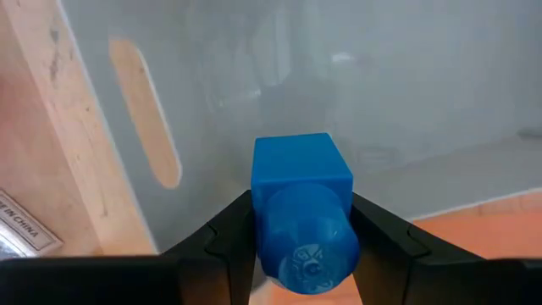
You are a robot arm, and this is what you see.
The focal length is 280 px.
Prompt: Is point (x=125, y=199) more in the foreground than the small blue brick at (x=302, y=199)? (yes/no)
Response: no

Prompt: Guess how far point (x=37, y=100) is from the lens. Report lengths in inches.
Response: approx. 6.5 inches

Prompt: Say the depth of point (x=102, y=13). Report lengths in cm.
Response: approx. 15.4 centimeters

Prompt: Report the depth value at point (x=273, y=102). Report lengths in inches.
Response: approx. 6.0 inches

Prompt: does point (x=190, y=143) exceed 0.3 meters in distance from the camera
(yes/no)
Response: no

